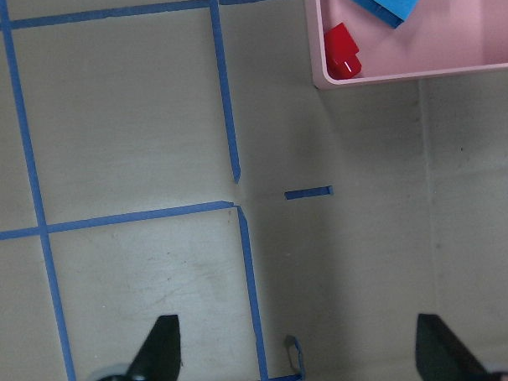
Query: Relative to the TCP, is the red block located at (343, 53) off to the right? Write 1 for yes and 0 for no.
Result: 1
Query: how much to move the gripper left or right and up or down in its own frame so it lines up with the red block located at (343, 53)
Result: Right: 6.8 centimeters and up: 17.0 centimeters.
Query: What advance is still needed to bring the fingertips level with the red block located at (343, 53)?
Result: About 30.6 centimeters.
